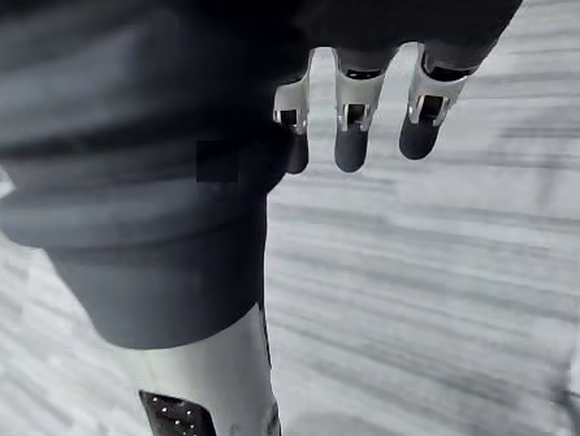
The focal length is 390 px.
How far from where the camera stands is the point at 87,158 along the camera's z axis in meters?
0.052

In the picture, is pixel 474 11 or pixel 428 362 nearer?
pixel 474 11

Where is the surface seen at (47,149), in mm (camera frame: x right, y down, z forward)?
(-30, -8, 51)

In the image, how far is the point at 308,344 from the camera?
25.53 inches

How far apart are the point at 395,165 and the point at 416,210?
0.081 meters

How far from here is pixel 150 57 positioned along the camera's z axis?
46mm

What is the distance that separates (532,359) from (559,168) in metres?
0.250

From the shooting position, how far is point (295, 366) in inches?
25.70

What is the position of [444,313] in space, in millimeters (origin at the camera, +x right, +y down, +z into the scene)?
(220, 135, 539)

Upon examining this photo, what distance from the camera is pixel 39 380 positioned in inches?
43.73

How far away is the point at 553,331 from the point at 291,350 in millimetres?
394

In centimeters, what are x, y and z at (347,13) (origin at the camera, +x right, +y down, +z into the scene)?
(1.0, -3.5, 7.1)

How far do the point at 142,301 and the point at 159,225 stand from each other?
0.013 metres

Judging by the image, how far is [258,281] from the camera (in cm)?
6.9

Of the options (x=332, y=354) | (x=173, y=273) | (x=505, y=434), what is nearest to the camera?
(x=173, y=273)

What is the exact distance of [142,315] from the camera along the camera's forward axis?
6.1 cm

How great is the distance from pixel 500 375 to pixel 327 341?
25.9cm

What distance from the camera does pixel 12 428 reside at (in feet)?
3.797

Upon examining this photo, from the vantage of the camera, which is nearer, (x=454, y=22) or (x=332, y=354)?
(x=454, y=22)

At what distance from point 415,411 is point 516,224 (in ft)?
0.974

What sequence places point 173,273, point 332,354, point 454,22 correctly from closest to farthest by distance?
point 173,273, point 454,22, point 332,354

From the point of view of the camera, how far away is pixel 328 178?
68.9 centimetres

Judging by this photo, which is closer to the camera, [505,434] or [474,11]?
[474,11]
